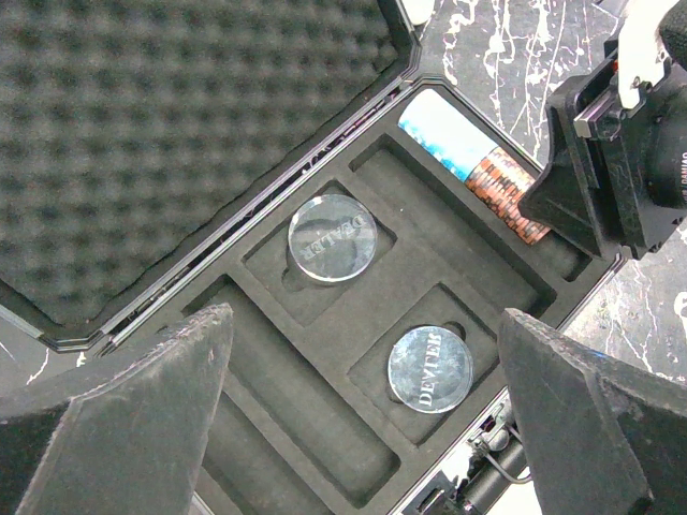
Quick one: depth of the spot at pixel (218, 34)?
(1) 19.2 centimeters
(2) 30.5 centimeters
(2)
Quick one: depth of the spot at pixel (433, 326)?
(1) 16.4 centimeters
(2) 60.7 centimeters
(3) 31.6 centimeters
(3)
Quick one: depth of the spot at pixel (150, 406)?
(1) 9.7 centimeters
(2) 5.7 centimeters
(1)
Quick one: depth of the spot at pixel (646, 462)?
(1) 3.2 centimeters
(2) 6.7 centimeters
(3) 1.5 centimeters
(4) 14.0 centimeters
(2)
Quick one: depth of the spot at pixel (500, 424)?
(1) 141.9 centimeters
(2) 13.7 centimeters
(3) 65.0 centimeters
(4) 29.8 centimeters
(4)
